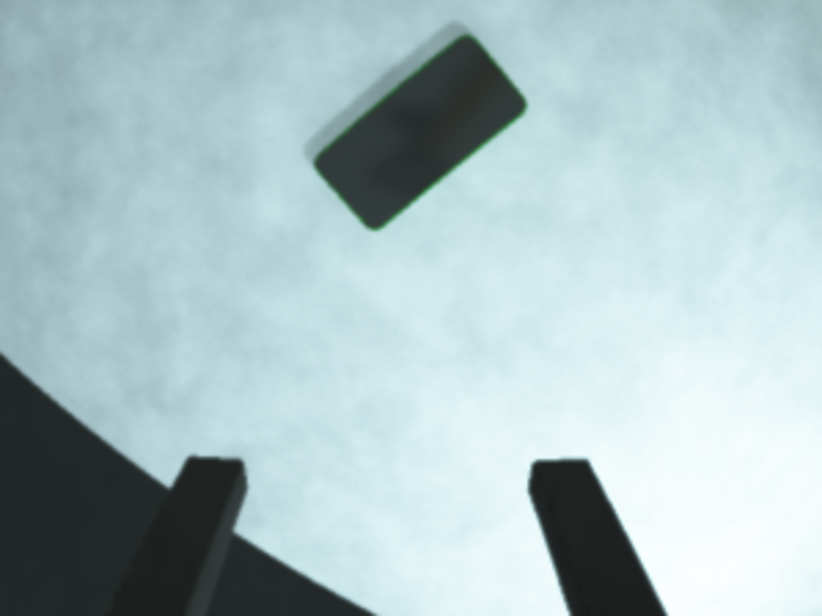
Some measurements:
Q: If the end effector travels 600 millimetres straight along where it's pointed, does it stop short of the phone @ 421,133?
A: no
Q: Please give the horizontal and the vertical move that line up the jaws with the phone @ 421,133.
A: right 22 millimetres; up 66 millimetres
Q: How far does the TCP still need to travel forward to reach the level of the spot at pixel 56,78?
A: approx. 295 millimetres
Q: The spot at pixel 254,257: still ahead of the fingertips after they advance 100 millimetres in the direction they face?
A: yes
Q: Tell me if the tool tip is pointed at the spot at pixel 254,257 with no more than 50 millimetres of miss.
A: no
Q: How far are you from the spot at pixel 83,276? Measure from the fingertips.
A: approx. 389 millimetres
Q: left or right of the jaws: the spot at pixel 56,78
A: left
